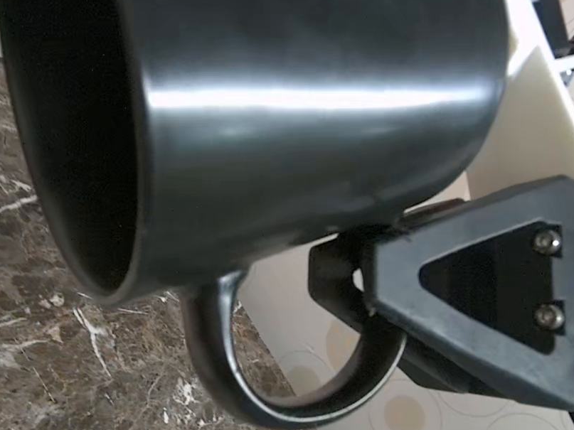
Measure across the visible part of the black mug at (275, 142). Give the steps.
Actual size ≈ 10.6 cm
Edges: (4, 59), (435, 192)
Size in pixels = √((435 - 4)² + (192 - 59)²) = 451 px
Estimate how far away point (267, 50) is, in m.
0.076
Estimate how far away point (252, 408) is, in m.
0.108
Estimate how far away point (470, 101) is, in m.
0.109
